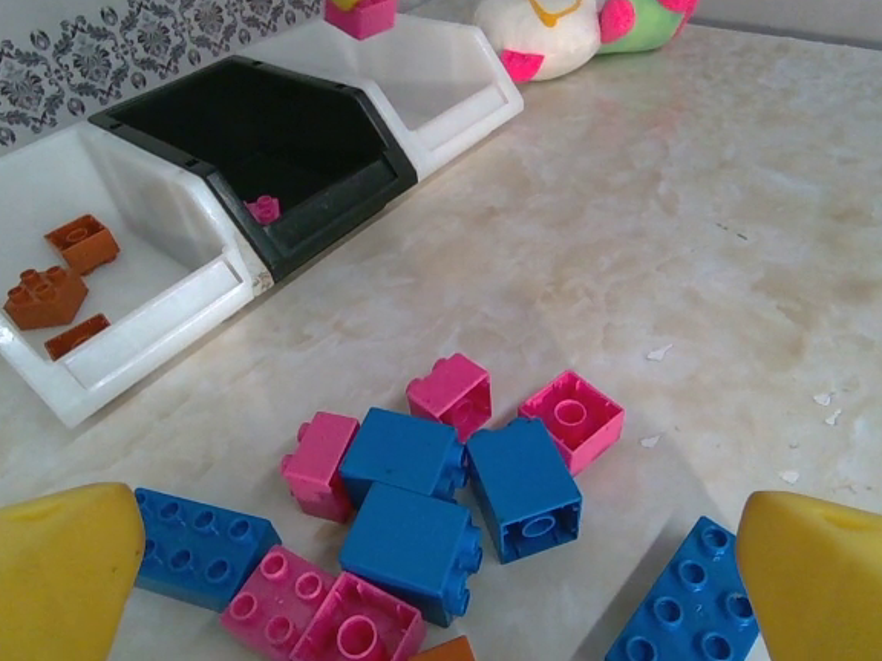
To close the gap between the blue brick near x=525, y=490 and the blue block near x=202, y=551 by moving only the blue brick near x=525, y=490, which way should the arm slide it in the image, right or left? Left.
To come at the blue block near x=202, y=551 from its side facing the gripper, should you approach it from its right or left, in the camera's view? Right.
